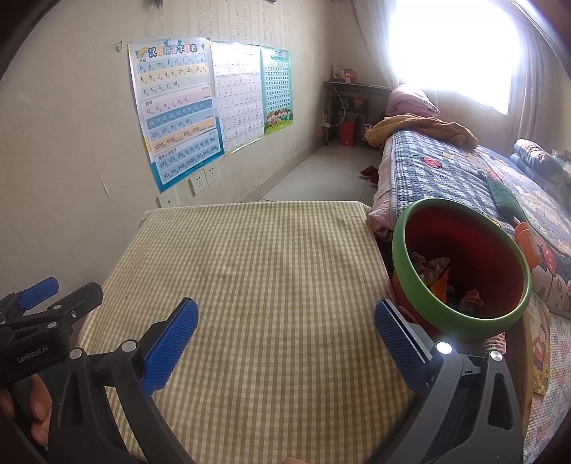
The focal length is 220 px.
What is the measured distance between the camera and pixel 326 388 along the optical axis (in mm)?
213

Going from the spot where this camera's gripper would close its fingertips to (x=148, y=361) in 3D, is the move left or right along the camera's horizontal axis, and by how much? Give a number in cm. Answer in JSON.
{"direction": "left", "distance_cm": 5.1}

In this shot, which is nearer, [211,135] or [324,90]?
[211,135]

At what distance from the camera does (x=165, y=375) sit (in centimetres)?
6.8

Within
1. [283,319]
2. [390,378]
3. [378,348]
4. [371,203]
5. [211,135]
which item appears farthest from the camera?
[371,203]

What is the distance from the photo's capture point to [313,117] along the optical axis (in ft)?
5.998

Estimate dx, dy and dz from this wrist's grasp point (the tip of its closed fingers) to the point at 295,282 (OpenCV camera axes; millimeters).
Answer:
(14, 28, 207)

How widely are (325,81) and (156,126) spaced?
1930mm

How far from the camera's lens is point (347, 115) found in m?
2.090

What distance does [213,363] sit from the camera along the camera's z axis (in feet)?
0.788

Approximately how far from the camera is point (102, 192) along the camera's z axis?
0.499 m

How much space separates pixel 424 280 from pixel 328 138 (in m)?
2.229

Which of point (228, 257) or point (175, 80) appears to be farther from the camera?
point (175, 80)

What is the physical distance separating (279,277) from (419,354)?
292mm

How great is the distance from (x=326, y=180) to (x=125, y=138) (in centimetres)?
135.2

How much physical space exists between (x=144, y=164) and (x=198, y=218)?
0.390m

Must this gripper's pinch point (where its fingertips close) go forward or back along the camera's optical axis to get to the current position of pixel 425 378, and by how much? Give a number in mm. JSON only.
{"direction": "back", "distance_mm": 76}

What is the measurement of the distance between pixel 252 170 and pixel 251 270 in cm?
101.1

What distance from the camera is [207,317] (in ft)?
0.959

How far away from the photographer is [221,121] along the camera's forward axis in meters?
0.888

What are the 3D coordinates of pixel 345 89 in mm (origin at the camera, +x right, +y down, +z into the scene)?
(674, -1694, 1970)

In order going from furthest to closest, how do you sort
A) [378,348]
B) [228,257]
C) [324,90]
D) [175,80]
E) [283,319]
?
[324,90] > [175,80] > [228,257] > [283,319] > [378,348]

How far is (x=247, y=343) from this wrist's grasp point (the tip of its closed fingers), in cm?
17.3

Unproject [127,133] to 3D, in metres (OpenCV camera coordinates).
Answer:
(-0.513, -0.350, 0.512)

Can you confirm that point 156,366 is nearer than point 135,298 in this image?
Yes

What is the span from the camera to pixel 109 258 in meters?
0.577

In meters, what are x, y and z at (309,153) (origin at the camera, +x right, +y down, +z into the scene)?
(0.228, -0.824, 1.954)
